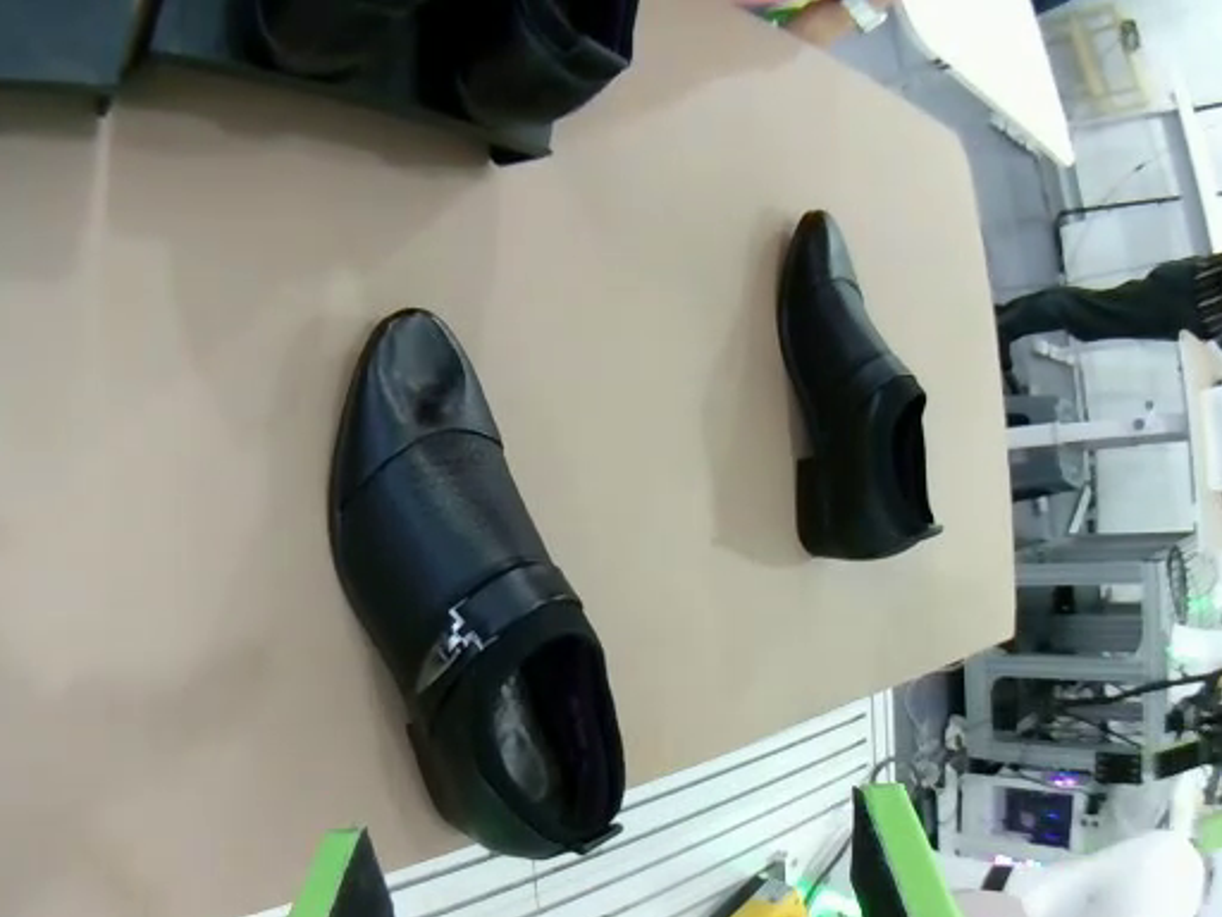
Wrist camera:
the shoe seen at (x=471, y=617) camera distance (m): 0.371
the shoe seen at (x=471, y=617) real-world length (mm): 254
